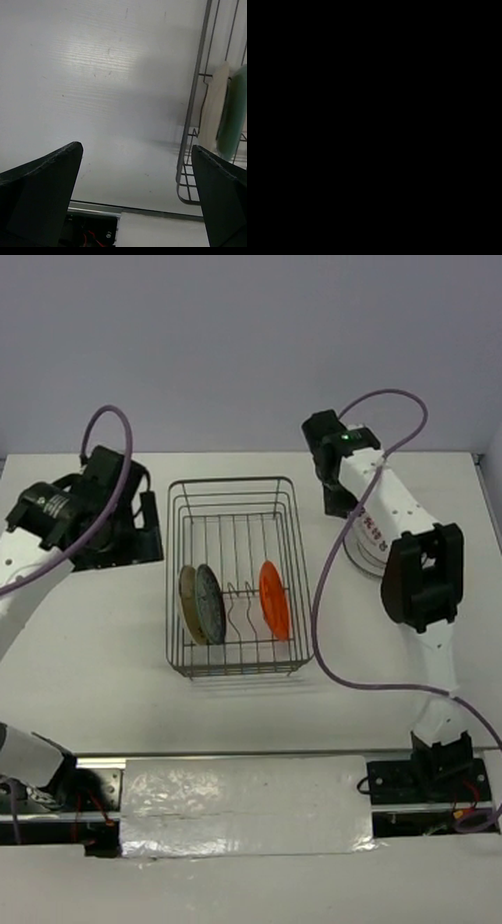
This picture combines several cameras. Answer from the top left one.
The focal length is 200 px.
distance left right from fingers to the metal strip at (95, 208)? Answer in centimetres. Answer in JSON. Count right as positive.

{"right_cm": -9.9}

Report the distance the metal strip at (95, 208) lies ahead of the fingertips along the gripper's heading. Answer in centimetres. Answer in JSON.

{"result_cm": 5.4}

